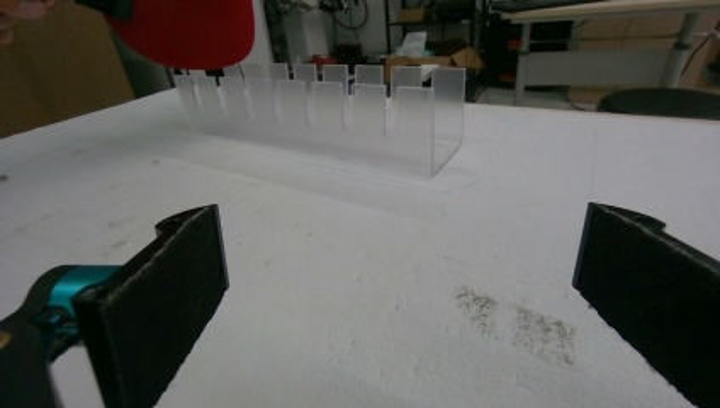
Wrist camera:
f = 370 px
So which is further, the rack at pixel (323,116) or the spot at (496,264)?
rack at pixel (323,116)
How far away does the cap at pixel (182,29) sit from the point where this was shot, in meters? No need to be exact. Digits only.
0.34
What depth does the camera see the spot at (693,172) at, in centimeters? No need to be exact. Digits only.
25
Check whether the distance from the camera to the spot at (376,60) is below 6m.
yes
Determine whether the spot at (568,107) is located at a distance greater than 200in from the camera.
no
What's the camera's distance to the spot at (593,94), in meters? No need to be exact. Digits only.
2.20
